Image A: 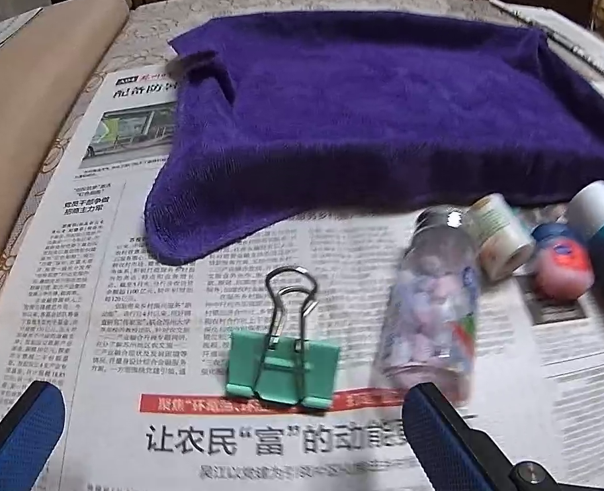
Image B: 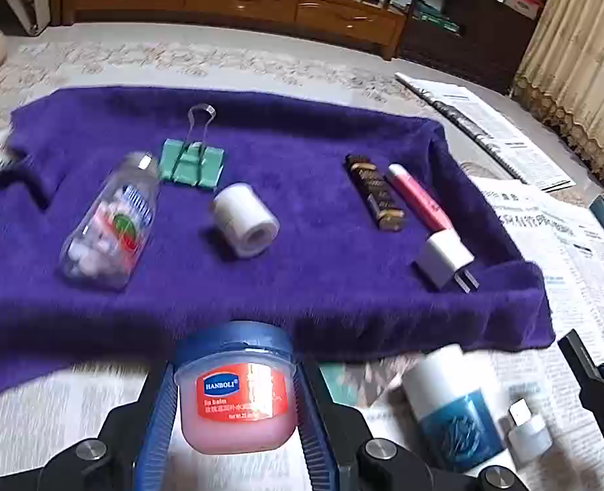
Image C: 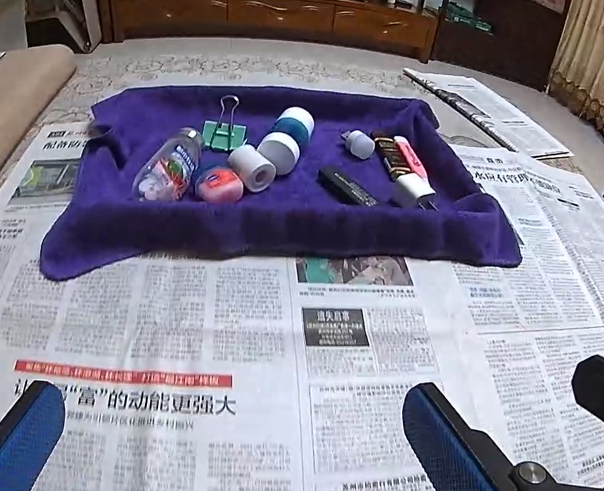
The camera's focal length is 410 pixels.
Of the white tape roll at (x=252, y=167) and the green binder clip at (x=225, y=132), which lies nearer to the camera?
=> the white tape roll
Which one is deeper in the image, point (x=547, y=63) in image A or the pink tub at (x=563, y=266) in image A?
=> point (x=547, y=63) in image A
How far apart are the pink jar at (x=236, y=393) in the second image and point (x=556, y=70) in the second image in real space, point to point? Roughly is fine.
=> 297 centimetres
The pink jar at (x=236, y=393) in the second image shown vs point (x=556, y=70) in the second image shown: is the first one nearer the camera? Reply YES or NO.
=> YES
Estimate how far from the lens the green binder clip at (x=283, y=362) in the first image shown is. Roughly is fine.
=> 15 centimetres
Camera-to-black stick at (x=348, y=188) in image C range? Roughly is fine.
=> 35 centimetres
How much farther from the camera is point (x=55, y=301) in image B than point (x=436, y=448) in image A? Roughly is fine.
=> 5 centimetres
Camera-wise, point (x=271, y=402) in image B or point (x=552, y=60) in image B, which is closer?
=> point (x=271, y=402) in image B
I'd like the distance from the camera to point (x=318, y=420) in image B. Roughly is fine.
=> 9 centimetres
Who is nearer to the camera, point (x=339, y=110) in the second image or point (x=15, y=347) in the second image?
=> point (x=15, y=347) in the second image
